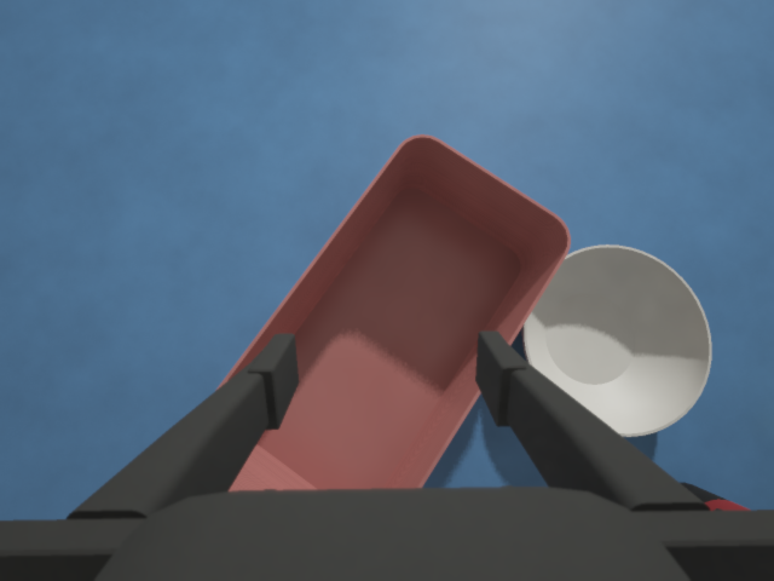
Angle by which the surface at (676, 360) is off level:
48 degrees
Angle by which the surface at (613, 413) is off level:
46 degrees
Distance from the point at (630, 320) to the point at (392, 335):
19.4 cm
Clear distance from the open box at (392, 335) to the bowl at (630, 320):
0.4 cm
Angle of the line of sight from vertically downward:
9 degrees
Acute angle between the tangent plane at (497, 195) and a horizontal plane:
90 degrees
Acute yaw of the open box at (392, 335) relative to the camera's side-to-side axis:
55 degrees
